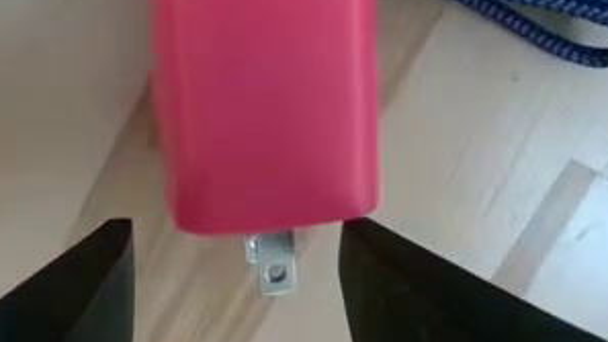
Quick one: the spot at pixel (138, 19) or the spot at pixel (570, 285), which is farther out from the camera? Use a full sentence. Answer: Ranking the spot at pixel (570, 285) and the spot at pixel (138, 19) by depth, the farther comes out as the spot at pixel (570, 285).
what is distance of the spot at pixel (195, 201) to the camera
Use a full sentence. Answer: The distance between the lens and the spot at pixel (195, 201) is 3.9 inches.
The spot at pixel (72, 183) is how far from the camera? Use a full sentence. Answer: From the viewpoint of this photo, the spot at pixel (72, 183) is 4.9 inches away.
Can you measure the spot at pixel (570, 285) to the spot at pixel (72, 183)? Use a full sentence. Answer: distance from the spot at pixel (570, 285) to the spot at pixel (72, 183) is roughly 4.7 inches
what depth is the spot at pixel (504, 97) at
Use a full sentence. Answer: In camera coordinates, the spot at pixel (504, 97) has a depth of 5.8 inches.
